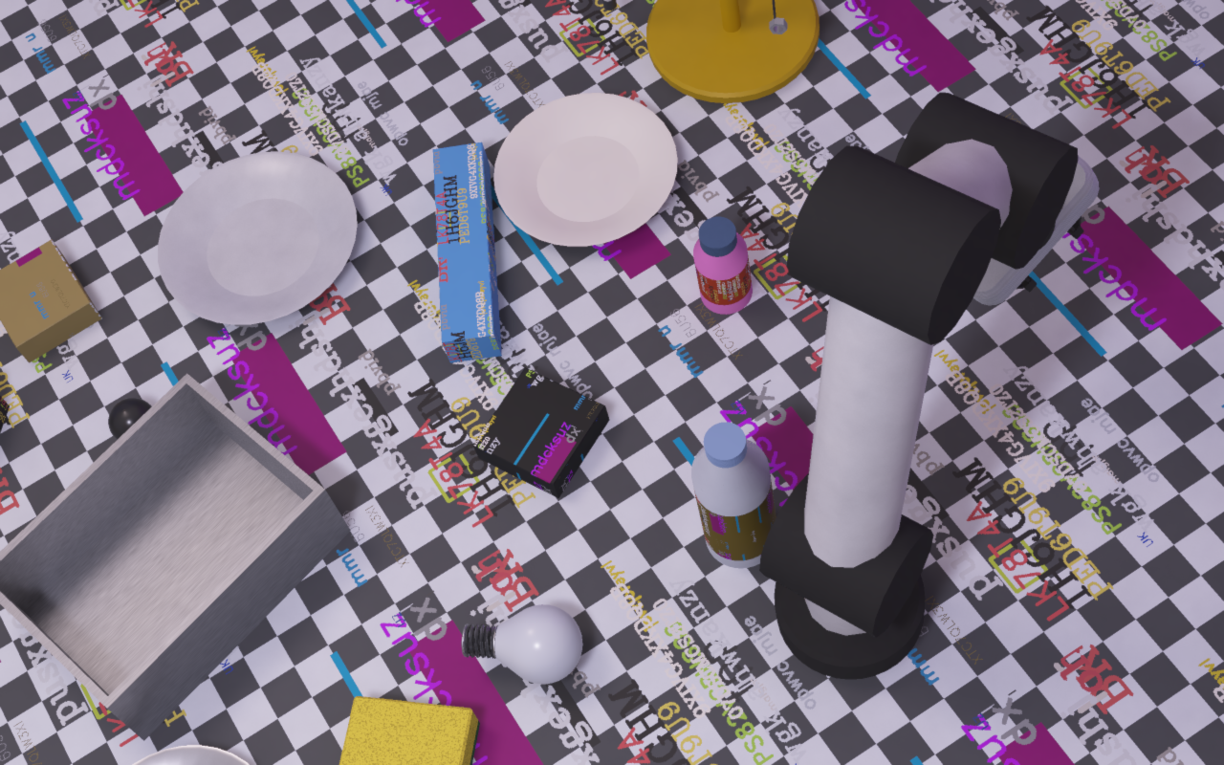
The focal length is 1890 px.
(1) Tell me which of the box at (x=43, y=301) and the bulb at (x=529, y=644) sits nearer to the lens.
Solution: The bulb.
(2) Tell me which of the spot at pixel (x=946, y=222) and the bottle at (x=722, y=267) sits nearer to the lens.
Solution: The spot at pixel (x=946, y=222).
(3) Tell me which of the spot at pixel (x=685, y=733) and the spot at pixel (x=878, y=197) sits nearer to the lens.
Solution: The spot at pixel (x=878, y=197).
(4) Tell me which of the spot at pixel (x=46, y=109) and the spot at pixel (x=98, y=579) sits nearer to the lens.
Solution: The spot at pixel (x=98, y=579).
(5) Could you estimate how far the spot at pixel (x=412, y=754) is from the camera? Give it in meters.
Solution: 1.39 meters.
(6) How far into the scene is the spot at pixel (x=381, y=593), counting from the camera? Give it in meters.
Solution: 1.49 meters.
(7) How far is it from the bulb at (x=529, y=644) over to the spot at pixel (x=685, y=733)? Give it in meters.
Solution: 0.13 meters.
